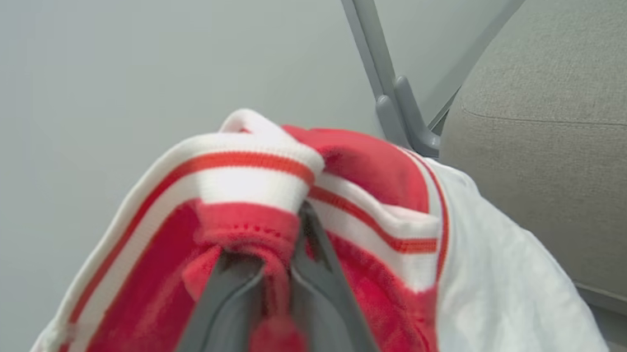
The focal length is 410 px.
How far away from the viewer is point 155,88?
474mm

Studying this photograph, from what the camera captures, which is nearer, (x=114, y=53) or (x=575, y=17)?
(x=114, y=53)

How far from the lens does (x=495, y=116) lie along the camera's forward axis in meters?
0.484

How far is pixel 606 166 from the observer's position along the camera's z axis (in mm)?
407

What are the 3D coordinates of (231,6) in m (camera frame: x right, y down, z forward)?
(-0.109, -0.230, 0.537)

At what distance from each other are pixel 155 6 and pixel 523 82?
43.2 cm

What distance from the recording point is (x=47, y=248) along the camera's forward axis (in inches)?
16.00

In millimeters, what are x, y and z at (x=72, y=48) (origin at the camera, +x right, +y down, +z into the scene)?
(-253, -137, 396)

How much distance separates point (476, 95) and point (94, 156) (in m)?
0.463

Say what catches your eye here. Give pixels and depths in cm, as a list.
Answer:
- grey seat (626,88): 40.6 cm

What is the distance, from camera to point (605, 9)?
496 mm

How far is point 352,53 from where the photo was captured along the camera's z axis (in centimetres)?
72.5

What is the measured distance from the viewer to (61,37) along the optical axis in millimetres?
387

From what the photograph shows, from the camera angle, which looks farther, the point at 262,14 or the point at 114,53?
the point at 262,14

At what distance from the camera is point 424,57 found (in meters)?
0.887

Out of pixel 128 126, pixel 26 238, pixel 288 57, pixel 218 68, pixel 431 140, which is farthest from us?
pixel 431 140

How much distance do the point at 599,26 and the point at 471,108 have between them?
0.156 m

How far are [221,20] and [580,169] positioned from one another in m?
0.447
